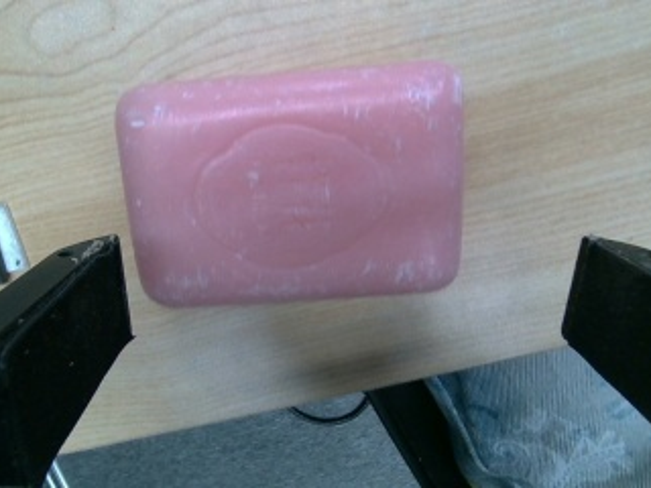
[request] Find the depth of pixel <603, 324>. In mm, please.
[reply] 85 millimeters
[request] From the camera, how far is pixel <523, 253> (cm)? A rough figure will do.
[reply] 13 centimeters
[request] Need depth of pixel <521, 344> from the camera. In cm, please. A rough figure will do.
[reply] 14 centimeters
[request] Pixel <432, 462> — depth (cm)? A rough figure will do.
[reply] 31 centimeters
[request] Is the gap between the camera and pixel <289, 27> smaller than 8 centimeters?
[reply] No
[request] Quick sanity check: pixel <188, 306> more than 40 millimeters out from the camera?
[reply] Yes
